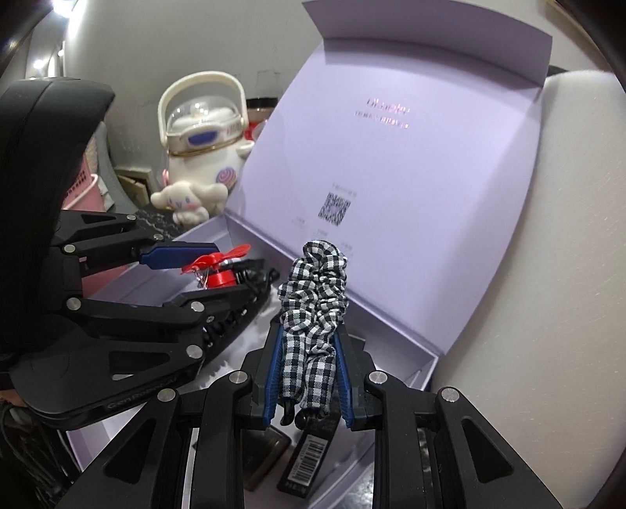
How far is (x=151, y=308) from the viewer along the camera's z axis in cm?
8.9

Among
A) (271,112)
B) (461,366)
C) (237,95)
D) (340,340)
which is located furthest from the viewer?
(271,112)

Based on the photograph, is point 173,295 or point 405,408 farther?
point 173,295

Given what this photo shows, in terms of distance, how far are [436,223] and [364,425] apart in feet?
0.377

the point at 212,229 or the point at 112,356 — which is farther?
the point at 212,229

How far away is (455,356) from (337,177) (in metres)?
0.154

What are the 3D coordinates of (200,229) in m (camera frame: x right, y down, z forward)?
(-0.103, -0.036, 0.210)

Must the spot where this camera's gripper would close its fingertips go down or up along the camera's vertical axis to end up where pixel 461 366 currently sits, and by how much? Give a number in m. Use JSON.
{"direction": "down", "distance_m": 0.031}

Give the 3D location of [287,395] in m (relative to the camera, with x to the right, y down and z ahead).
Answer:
(-0.009, 0.053, 0.090)

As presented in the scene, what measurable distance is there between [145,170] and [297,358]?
0.958 m

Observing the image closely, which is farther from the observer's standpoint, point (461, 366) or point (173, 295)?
point (173, 295)

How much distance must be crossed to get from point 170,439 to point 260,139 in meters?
0.230

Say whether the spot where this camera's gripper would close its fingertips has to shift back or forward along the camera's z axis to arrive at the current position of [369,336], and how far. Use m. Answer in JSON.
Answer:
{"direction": "forward", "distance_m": 0.032}

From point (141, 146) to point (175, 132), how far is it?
0.740 m

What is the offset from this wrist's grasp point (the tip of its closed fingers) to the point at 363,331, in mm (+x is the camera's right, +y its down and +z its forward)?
(37, 8, 33)

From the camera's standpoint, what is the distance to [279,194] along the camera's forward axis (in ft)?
0.611

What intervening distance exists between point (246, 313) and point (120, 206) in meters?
0.860

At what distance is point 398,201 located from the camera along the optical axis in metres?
0.139

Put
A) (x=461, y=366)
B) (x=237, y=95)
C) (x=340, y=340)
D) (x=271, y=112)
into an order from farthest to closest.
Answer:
(x=271, y=112) → (x=237, y=95) → (x=461, y=366) → (x=340, y=340)

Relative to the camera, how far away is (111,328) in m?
0.072

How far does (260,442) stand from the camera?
0.358 ft

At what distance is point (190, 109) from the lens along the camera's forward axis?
181mm

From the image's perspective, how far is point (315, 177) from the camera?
0.170 meters

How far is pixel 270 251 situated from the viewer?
194mm

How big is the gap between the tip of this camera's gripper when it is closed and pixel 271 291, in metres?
0.098

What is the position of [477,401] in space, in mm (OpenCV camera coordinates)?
(104, 82, 104)

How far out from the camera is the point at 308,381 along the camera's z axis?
0.310ft
